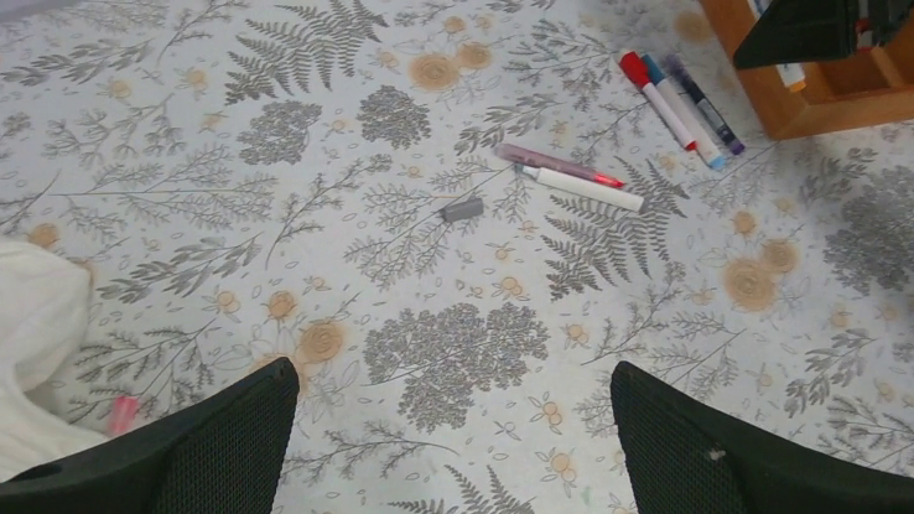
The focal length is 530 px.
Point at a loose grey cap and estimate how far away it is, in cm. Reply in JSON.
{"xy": [462, 209], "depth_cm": 40.3}
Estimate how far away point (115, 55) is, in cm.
42.2
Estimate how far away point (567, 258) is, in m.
0.412
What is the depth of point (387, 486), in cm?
34.2
